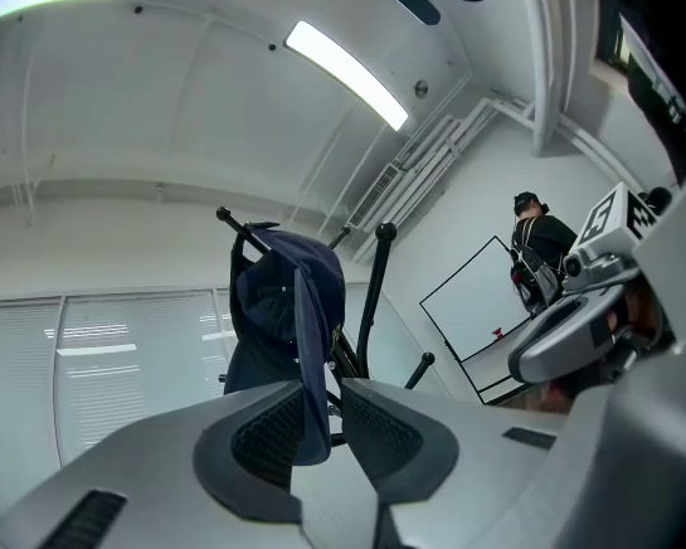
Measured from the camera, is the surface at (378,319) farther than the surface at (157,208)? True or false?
true
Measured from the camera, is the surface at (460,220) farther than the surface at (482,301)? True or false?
true
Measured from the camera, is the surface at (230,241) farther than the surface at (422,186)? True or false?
false
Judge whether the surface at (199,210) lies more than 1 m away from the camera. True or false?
true
